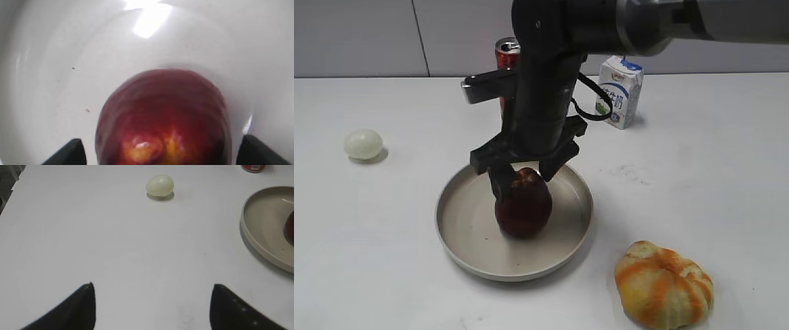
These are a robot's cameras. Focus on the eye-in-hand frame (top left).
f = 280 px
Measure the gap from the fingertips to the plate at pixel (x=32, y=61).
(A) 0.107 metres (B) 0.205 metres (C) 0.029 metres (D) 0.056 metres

(A) 0.107 metres

